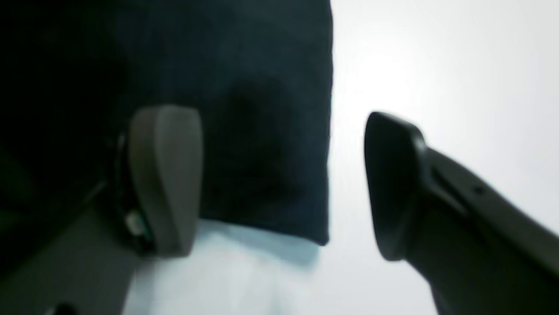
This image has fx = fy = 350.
How far off is pixel 379,8 from whoever took this picture?
22.2 centimetres
Can you tell how far pixel 387,304 is from the camera?
16.0 centimetres
What distance is pixel 444,117 from the camera at?
19.5 centimetres
How big is the depth gap between pixel 519,152 and pixel 498,276?
12.7 centimetres
Quick one: how much further out is pixel 518,62 than pixel 148,219?
12.2 centimetres
How distant is pixel 519,152 from pixel 387,304?
10.9 centimetres
